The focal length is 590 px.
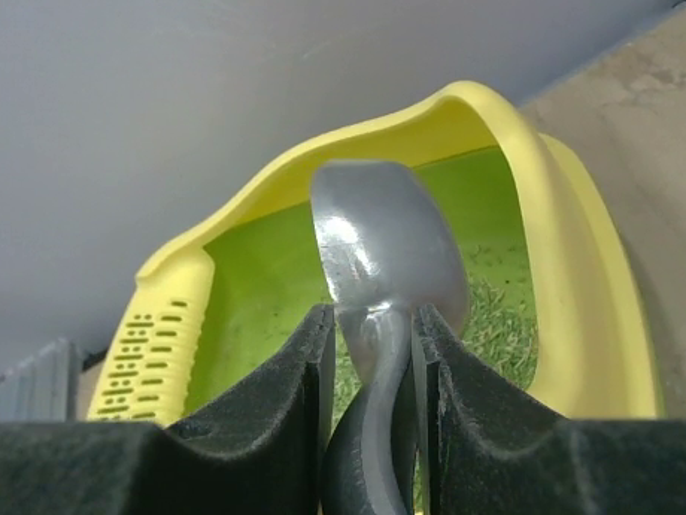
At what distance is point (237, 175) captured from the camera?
53.3cm

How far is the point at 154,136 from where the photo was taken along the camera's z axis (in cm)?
48.5

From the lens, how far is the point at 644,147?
414 millimetres

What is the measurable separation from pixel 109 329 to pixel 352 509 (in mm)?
586

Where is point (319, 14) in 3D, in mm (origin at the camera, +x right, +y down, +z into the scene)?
(-17, -185, 446)

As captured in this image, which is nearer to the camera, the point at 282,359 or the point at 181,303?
the point at 282,359

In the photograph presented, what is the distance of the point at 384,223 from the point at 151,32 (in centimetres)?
32.9

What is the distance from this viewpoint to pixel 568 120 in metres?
0.461

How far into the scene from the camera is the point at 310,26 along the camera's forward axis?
1.479ft

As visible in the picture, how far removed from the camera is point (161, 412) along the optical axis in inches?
15.57

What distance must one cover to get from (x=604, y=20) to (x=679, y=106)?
0.447ft

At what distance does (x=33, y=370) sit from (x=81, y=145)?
279 millimetres

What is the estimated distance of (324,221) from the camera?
17.5 centimetres

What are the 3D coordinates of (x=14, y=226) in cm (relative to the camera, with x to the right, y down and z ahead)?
(-28.0, -2.7, 51.3)

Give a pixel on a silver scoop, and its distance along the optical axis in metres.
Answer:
[384,238], 0.172 metres

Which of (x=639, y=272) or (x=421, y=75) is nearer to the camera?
(x=639, y=272)

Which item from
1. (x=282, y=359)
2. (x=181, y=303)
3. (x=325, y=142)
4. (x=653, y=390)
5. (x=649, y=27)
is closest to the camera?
(x=282, y=359)

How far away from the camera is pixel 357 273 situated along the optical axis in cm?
16.7
